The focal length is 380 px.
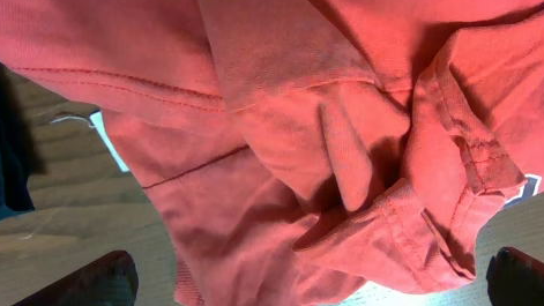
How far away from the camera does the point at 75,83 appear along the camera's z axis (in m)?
0.144

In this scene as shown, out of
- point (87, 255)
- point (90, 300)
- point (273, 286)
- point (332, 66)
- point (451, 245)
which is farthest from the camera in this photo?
point (87, 255)

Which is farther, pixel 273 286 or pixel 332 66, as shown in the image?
pixel 273 286

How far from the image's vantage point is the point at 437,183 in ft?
0.497

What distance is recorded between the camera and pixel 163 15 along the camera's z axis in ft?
0.477

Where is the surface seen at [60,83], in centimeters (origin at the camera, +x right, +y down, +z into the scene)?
(-7.7, -2.6, 14.5)

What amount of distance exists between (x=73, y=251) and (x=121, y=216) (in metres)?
0.035

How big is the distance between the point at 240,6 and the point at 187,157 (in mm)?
75

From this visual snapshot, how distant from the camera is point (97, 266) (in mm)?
87

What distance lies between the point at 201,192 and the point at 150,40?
7.3cm

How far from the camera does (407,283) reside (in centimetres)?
16.7

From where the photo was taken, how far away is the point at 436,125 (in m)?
0.149

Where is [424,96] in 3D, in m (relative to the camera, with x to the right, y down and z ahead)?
(0.063, -0.023, 0.149)

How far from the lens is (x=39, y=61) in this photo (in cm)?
14.1

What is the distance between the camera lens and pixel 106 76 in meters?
0.143

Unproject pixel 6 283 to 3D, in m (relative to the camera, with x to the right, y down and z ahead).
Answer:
(-0.145, 0.071, 0.225)

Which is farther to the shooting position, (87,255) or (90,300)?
(87,255)

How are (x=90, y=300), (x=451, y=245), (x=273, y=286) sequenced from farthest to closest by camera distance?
(x=273, y=286) → (x=451, y=245) → (x=90, y=300)

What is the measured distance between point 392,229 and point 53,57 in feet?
0.476

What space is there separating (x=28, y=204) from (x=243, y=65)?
0.405 ft

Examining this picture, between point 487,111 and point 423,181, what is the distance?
4.2cm

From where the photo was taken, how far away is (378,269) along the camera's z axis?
164mm
